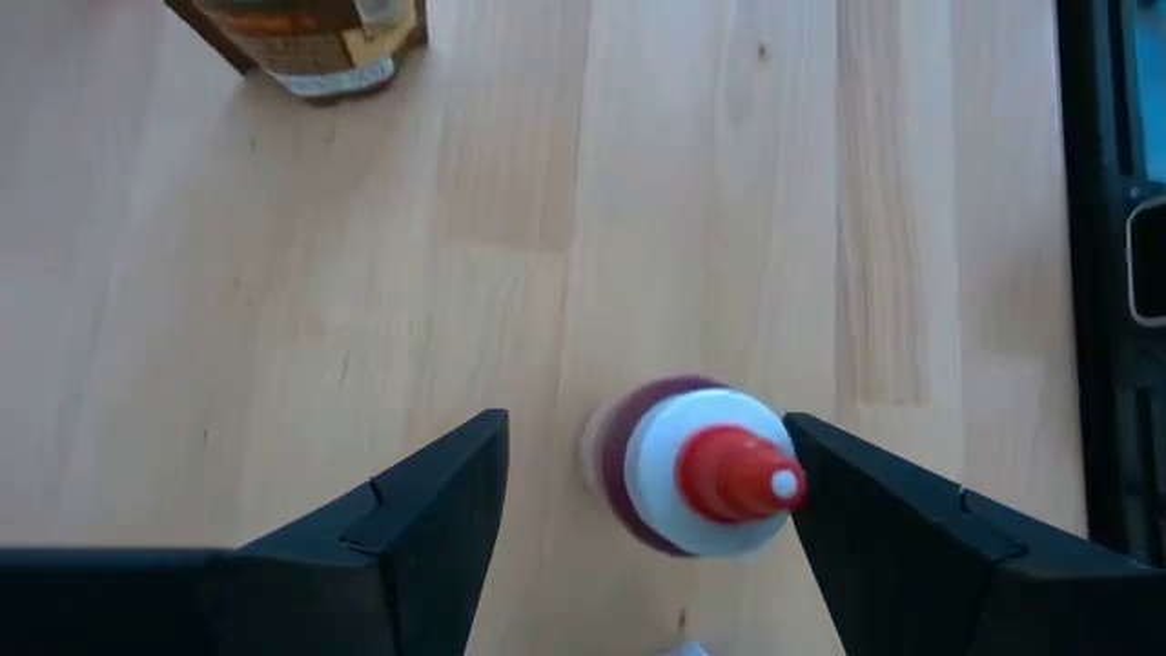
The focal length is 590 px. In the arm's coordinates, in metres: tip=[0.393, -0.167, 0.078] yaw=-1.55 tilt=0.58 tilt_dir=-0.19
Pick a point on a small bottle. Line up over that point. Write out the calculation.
Small bottle: pixel (695, 472)
Spot straight below the gripper: (642, 436)
Gap right in the picture ≈ 0.005 m
Gap up in the picture ≈ -0.006 m
Picture right, in the arm's axes = (cos(yaw), sin(yaw)) = (cos(-1.55), sin(-1.55)) = (0.021, -1.000)
Picture up, in the arm's axes = (-sin(yaw), cos(yaw)) = (1.000, 0.021)
Move = gap right * picture right + gap up * picture up = 0.005 * (0.021, -1.000) + (-0.006) * (1.000, 0.021) = (-0.006, -0.005) m
Target = tip + move = (0.393, -0.167) + (-0.006, -0.005) = (0.387, -0.172) m
Distance to move = sqrt((-0.006)^2 + (-0.005)^2) = 0.008 m
Lined up to begin with (within 0.02 m)? 0.008 < 0.02, so yes
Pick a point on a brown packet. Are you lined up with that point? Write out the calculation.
Brown packet: pixel (330, 46)
Spot straight below the gripper: (642, 436)
Gap right in the picture ≈ -0.080 m
Gap up in the picture ≈ 0.115 m
Picture right, in the arm's axes = (cos(yaw), sin(yaw)) = (cos(-1.55), sin(-1.55)) = (0.021, -1.000)
Picture up, in the arm's axes = (-sin(yaw), cos(yaw)) = (1.000, 0.021)
Move = gap right * picture right + gap up * picture up = -0.080 * (0.021, -1.000) + 0.115 * (1.000, 0.021) = (0.113, 0.082) m
Target = tip + move = (0.393, -0.167) + (0.113, 0.082) = (0.506, -0.085) m
Distance to move = sqrt(0.113^2 + 0.082^2) = 0.140 m
Lined up (within 0.02 m)? 0.140 >= 0.02, so no
